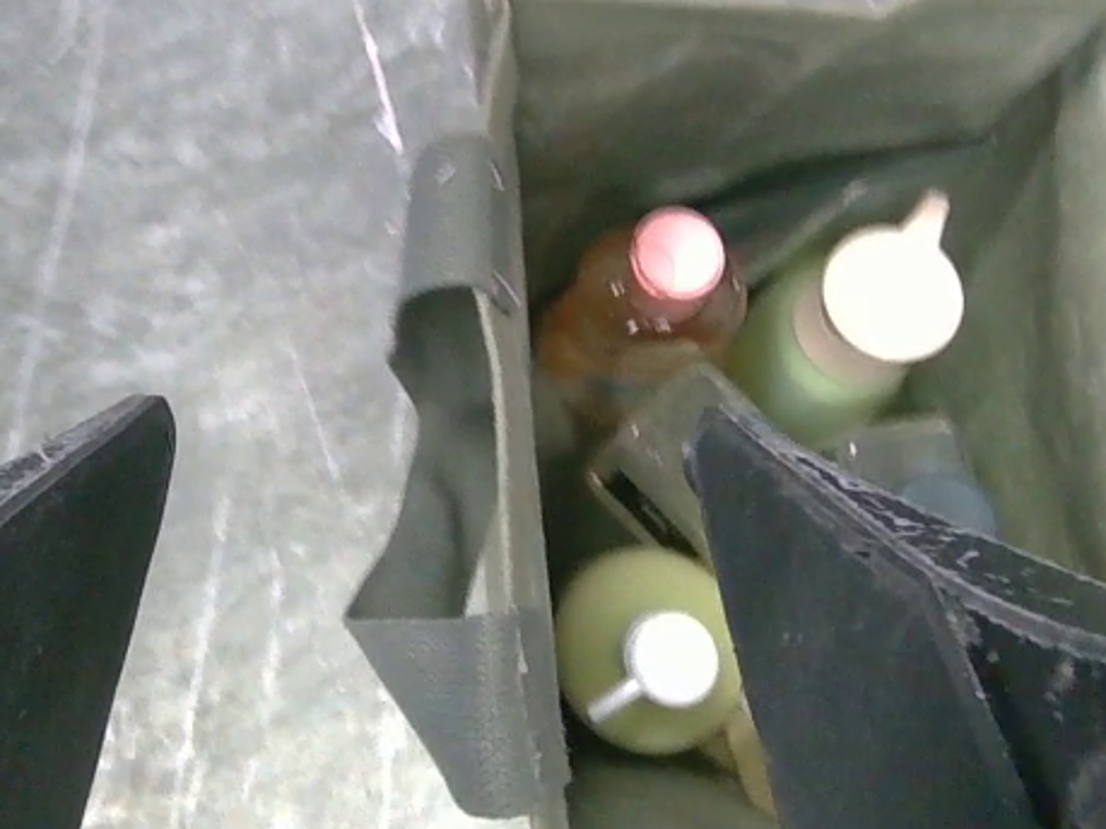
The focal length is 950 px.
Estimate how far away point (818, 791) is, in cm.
10.1
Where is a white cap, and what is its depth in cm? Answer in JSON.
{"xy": [671, 647], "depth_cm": 31.6}
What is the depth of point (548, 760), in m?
0.200
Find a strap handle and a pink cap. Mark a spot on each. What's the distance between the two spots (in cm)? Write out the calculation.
Strap handle: pixel (468, 675), depth ~ 19.9 cm
Pink cap: pixel (675, 247), depth ~ 32.1 cm
Gap across the image ~ 12.3 cm
Depth gap = 32.1 - 19.9 = 12.2 cm
Straight-line distance = sqrt(gap across the image**2 + depth gap**2) = sqrt(12.3**2 + 12.2**2) = 17.3 cm
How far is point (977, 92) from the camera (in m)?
0.313
